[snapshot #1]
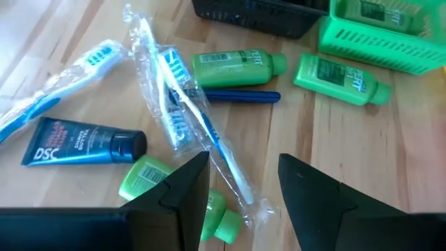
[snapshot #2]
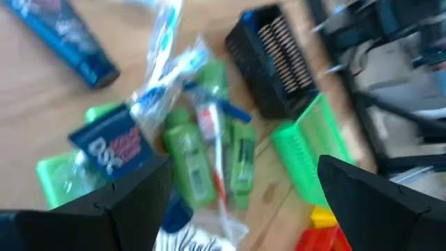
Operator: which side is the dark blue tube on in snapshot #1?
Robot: Left
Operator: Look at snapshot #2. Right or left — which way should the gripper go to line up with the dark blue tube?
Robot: Left
